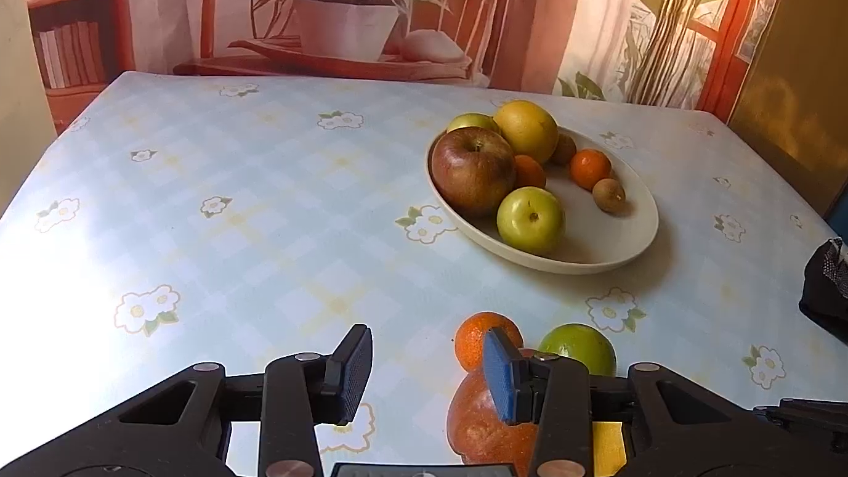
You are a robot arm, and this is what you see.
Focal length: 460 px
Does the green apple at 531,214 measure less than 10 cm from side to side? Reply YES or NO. YES
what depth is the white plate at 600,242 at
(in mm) about 320 mm
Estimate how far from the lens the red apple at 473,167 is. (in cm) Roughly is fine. about 29 cm
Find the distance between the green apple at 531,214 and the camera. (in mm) about 276 mm
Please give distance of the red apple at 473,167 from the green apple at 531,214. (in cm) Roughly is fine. about 5 cm
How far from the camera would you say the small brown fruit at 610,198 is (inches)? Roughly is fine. about 13 in
